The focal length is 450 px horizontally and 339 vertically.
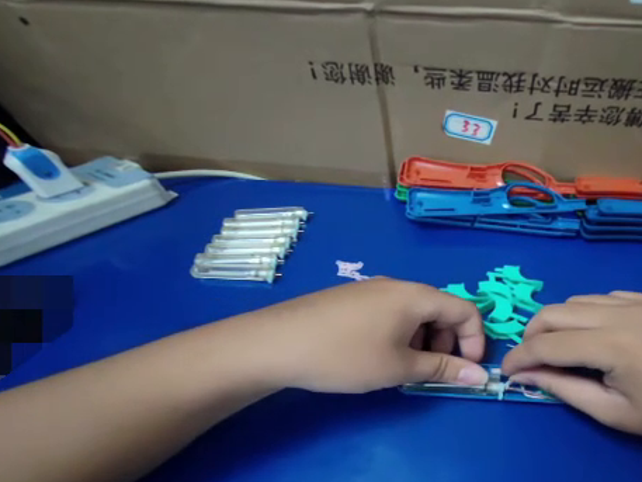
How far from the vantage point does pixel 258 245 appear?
40.1cm

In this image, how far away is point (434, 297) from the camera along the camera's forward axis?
0.227 metres

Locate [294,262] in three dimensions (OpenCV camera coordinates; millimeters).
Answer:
(-20, 23, 385)

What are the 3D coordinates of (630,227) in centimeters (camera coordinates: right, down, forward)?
(25.1, -2.5, 33.9)

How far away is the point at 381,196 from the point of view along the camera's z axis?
1.529 ft

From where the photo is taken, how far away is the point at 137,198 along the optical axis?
473mm

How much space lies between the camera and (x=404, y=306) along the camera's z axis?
218mm

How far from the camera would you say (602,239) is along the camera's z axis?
1.132 ft

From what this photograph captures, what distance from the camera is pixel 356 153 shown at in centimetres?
46.2

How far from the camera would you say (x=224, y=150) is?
20.20 inches

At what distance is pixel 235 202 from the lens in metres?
0.483
